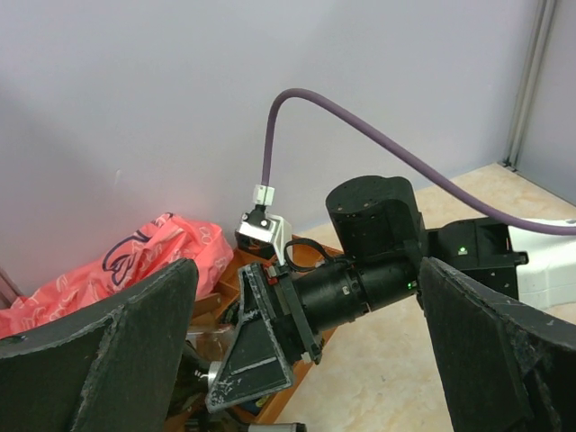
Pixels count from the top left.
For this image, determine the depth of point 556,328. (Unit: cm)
Its depth is about 7.9 cm.
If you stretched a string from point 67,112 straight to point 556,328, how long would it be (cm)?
69.8 cm
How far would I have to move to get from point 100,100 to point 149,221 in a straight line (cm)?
Best guess: 21.7 cm.
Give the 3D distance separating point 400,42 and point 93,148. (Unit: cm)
About 60.0 cm apart.
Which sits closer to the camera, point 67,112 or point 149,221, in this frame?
Point 67,112 is closer to the camera.
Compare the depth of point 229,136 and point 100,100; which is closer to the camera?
Pretty sure it's point 100,100.
